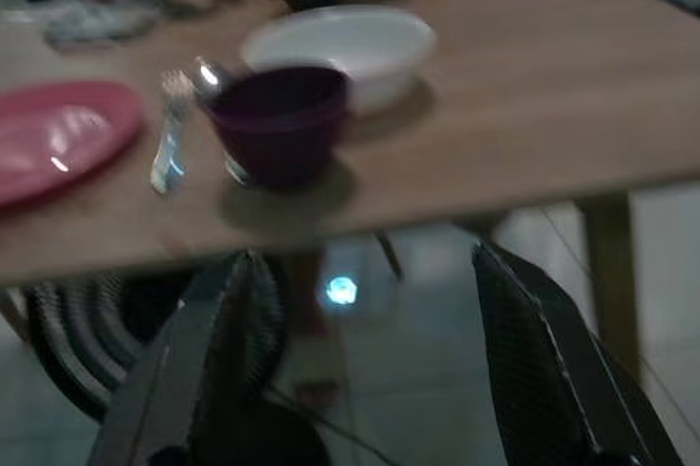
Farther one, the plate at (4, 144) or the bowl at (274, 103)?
the plate

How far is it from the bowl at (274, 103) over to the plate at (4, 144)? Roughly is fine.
26 cm

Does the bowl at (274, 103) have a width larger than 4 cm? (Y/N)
Y

